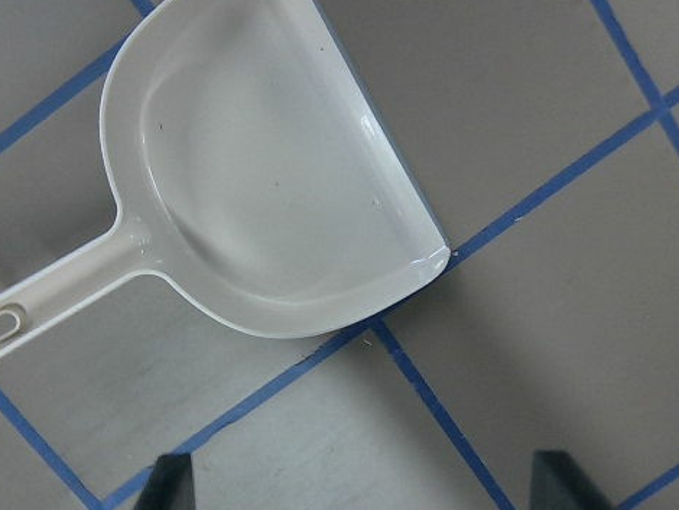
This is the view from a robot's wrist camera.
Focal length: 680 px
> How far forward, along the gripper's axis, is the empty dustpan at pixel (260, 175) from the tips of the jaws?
302 mm
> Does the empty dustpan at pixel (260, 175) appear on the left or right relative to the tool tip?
left
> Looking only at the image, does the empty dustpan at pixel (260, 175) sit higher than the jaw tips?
yes
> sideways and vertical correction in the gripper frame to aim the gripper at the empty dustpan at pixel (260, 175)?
54 mm to the left / 62 mm up
